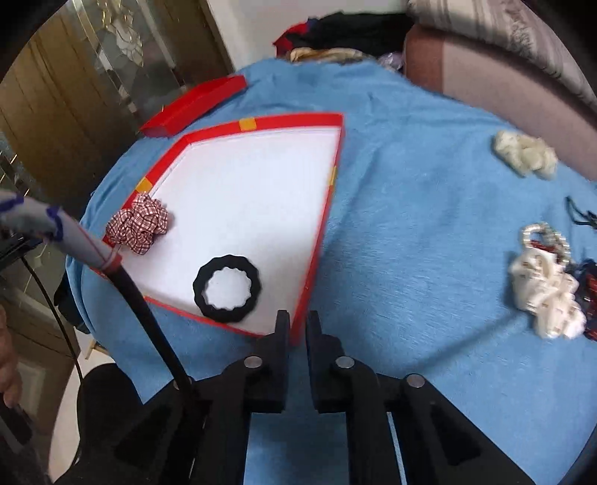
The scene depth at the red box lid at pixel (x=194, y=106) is 0.374 m.
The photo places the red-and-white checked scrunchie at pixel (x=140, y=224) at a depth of 0.198 m.
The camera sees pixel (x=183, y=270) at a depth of 0.192 m.
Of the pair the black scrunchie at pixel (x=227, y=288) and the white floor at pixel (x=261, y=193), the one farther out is the white floor.
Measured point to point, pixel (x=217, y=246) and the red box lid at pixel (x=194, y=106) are 0.383 m apart.
